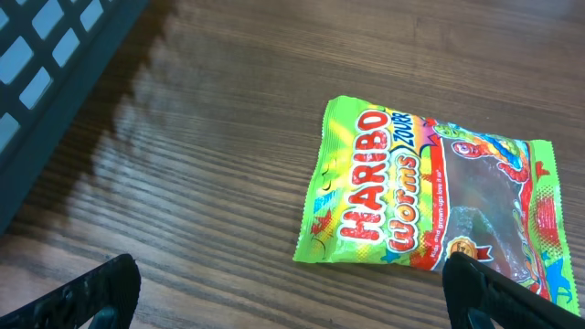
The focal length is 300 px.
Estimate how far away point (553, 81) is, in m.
0.298
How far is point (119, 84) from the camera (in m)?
0.249
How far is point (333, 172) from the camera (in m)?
0.213
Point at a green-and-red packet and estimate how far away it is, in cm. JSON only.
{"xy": [430, 188], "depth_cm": 18.4}
